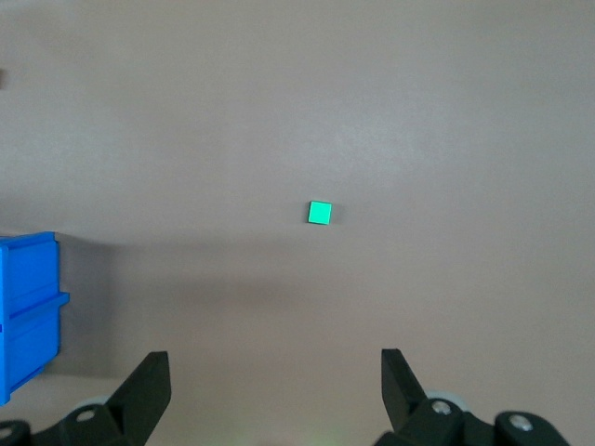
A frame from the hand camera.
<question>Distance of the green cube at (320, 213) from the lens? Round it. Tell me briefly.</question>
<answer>The camera is separated from the green cube at (320, 213) by 62 cm.</answer>
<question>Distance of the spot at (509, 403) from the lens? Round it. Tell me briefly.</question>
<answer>The camera is separated from the spot at (509, 403) by 69 cm.</answer>
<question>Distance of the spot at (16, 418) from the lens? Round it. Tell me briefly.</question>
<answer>The camera is separated from the spot at (16, 418) by 72 cm.</answer>
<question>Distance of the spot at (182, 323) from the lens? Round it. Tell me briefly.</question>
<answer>The camera is separated from the spot at (182, 323) by 69 cm.</answer>
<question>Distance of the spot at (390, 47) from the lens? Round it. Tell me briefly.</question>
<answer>The camera is separated from the spot at (390, 47) by 62 cm.</answer>
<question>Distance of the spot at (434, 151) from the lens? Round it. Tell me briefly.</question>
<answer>The camera is separated from the spot at (434, 151) by 64 cm.</answer>
